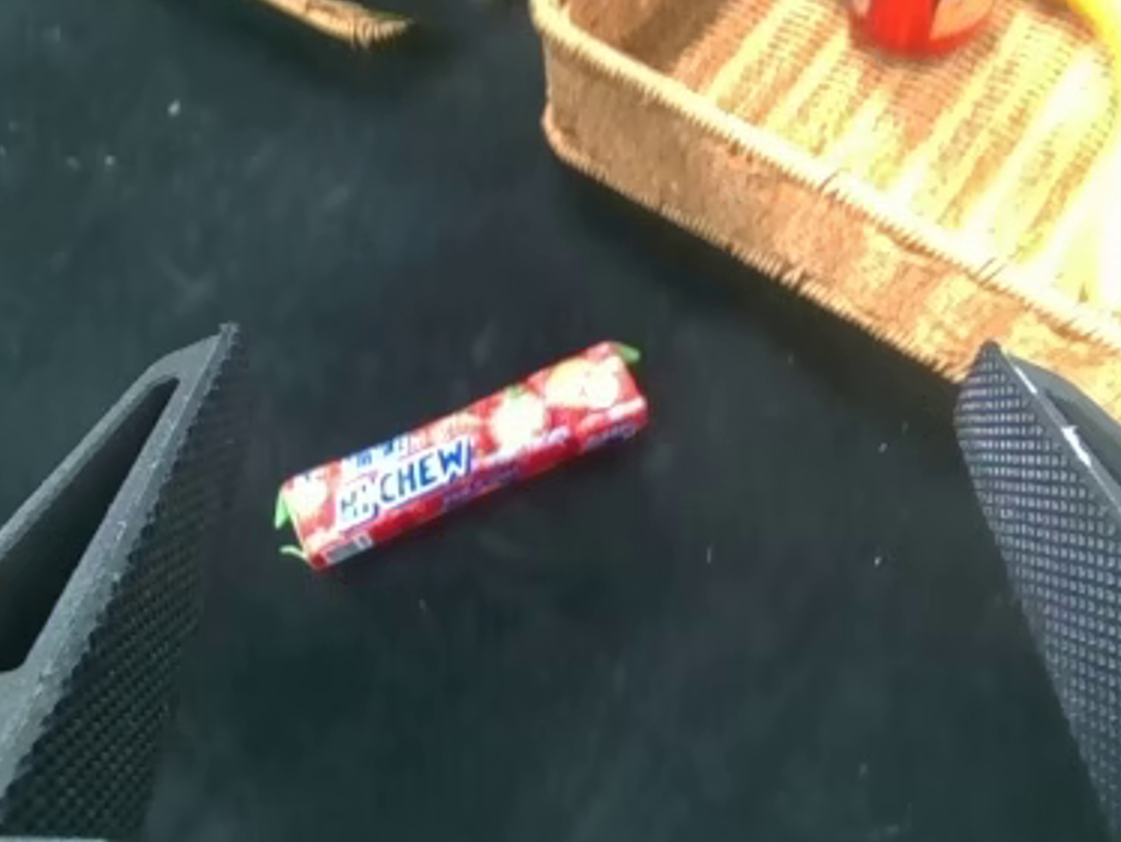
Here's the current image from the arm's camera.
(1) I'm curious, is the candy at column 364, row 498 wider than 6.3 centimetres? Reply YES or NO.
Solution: NO
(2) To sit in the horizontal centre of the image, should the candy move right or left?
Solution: right
